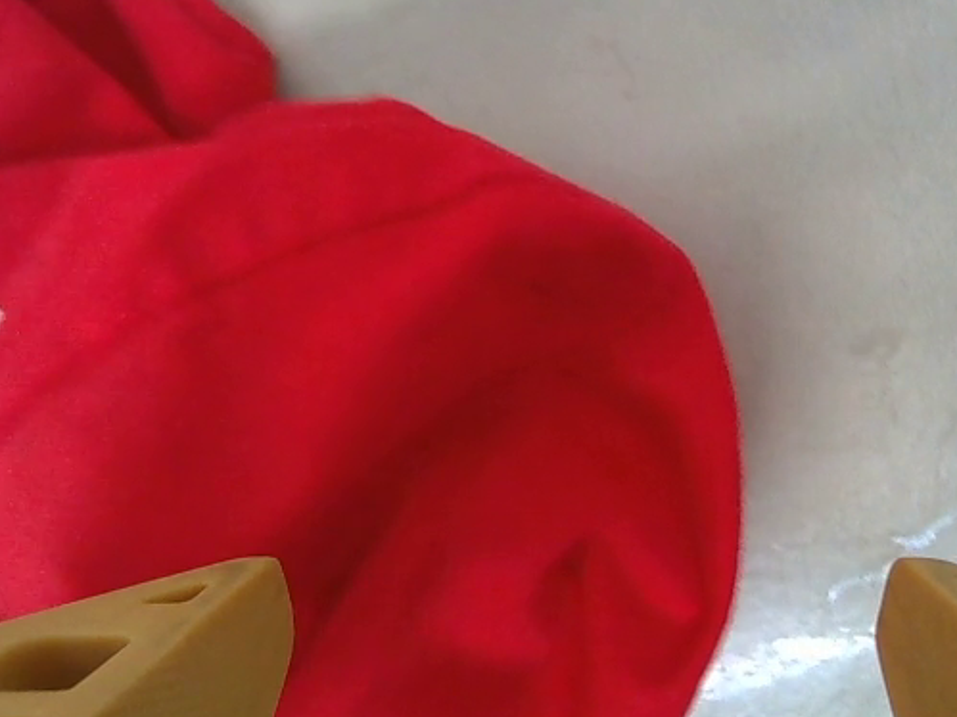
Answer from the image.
Prompt: Ignoring left-right and up-down, how far ahead of the fingers along the tool axis is the shirt at pixel (x=394, y=407)? Roughly is fine. Tell me briefly.
Response: About 31 millimetres along the axis.

Prompt: which way to nudge the arm for the shirt at pixel (x=394, y=407), left or right
Tell me briefly.
Response: From what I can see, left.

